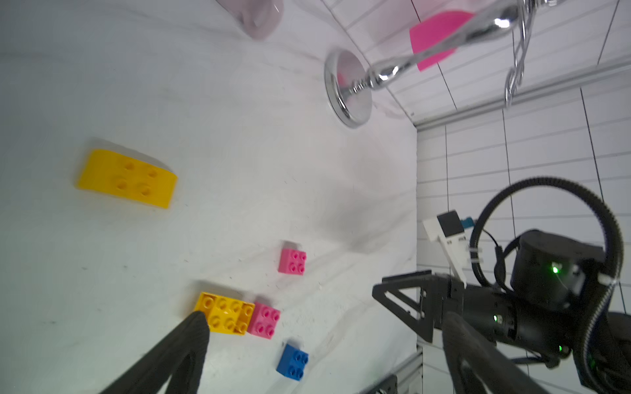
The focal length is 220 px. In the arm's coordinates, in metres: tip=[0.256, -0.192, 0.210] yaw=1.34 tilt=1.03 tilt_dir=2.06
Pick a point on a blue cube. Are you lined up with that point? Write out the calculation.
Blue cube: at (294, 359)
Spot straight below the gripper: (326, 323)
Error right in the image ~ 0.145 m (as if seen from straight overhead; perspective puts the point's pixel left of the landing spot)
Error up in the image ~ -0.125 m
Image right, in the arm's axes = (cos(yaw), sin(yaw)) = (cos(1.34), sin(1.34)) = (0.229, 0.973)
Image up, in the arm's axes = (-sin(yaw), cos(yaw)) = (-0.973, 0.229)
Move = error right * image right + error up * image up = 0.145 * (0.229, 0.973) + (-0.125) * (-0.973, 0.229) = (0.155, 0.112) m
New position = tip + move = (0.256, -0.192) + (0.155, 0.112) = (0.411, -0.080) m
Length of the move = sqrt(0.155**2 + 0.112**2) = 0.191 m
Lined up (within 0.02 m)? 0.191 >= 0.02, so no
